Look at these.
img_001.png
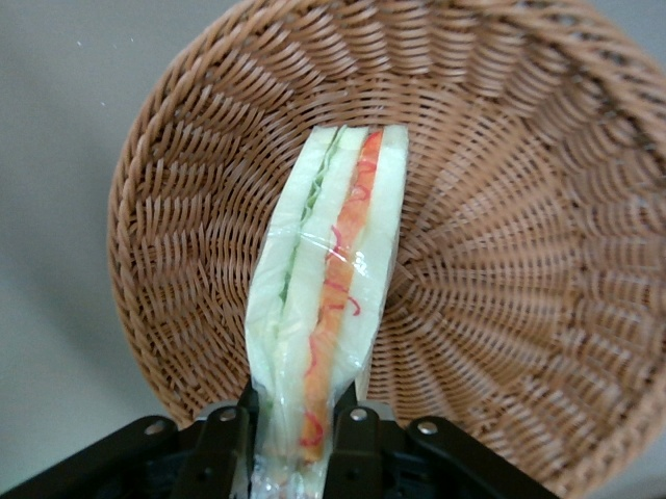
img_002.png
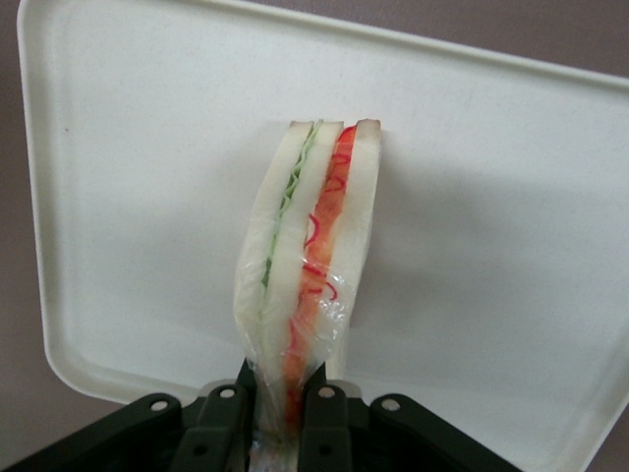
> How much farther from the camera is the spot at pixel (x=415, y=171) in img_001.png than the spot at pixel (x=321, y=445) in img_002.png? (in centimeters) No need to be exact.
13 cm
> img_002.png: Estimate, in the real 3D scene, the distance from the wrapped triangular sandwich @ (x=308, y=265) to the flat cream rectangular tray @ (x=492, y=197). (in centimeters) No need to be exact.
around 13 cm
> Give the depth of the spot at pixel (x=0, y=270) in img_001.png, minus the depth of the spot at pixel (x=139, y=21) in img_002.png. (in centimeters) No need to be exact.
11 cm
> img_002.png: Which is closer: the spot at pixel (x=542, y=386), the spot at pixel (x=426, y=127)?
the spot at pixel (x=426, y=127)
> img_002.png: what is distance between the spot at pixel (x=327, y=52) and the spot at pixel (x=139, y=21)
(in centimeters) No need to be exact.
around 10 cm
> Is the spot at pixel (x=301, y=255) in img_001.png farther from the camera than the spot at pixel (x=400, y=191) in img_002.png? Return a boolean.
false
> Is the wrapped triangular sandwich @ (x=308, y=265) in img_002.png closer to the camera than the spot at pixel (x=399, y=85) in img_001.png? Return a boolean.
true
